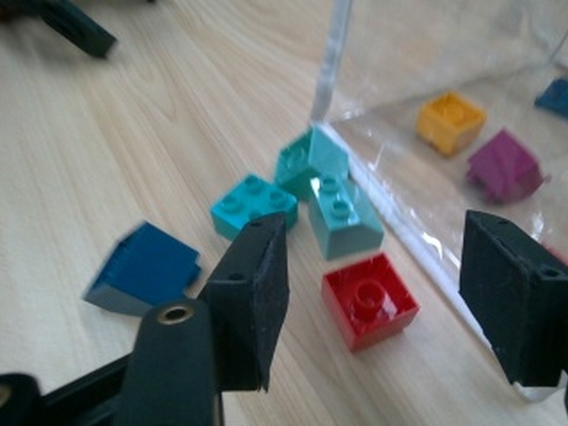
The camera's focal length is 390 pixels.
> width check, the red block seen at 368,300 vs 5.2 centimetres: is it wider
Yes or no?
no
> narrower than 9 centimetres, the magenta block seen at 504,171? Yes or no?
yes
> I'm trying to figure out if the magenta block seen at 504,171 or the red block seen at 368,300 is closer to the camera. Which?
the red block
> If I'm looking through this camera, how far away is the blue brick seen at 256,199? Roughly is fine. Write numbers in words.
twenty centimetres
